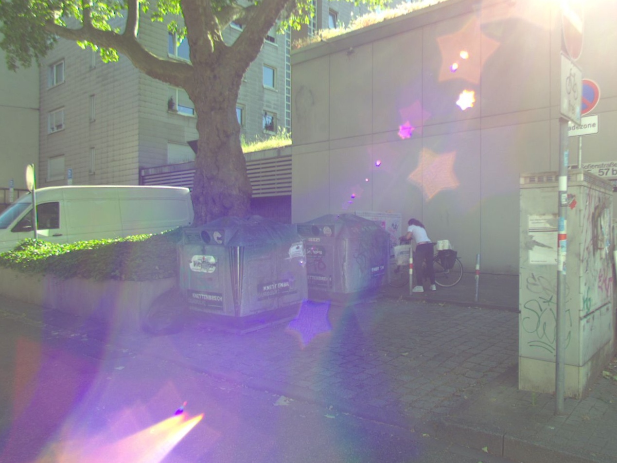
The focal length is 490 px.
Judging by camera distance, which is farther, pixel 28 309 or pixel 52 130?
pixel 52 130

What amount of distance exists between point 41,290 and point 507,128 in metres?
10.9

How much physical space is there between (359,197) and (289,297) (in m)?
7.93

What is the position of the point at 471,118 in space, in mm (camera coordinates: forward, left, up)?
(12434, -4236, 2837)

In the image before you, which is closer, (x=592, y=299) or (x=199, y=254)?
(x=592, y=299)

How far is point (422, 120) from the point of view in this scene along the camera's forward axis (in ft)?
43.8

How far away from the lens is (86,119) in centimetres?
2664

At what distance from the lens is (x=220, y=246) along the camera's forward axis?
685cm

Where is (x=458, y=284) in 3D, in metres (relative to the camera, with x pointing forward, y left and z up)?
(10.22, -3.18, -1.08)

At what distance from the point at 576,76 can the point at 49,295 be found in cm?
926

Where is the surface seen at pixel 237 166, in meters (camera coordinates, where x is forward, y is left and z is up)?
(12.09, 1.77, 1.59)

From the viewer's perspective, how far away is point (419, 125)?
1337cm

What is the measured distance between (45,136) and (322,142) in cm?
2236

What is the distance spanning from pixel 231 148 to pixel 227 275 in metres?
5.98

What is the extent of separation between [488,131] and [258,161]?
867cm

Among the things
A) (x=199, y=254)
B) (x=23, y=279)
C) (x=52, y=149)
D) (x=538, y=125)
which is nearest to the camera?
(x=199, y=254)

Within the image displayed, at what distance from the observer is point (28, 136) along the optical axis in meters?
30.7

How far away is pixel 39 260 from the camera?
9.59 m

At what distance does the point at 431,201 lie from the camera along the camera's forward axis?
13.1 meters

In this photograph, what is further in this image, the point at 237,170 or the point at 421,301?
the point at 237,170

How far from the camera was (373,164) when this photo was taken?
14405 millimetres

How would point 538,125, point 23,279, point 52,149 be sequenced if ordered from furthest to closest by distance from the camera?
1. point 52,149
2. point 538,125
3. point 23,279

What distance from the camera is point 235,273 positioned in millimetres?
6511
